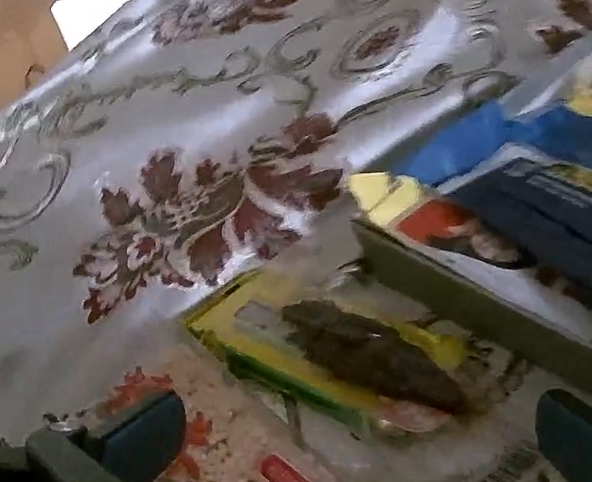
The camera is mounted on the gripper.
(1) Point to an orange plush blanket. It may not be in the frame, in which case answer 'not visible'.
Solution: not visible
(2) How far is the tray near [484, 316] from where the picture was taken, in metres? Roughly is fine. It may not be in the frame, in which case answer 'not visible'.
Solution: The depth is 0.19 meters.
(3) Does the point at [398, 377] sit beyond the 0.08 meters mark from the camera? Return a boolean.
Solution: True
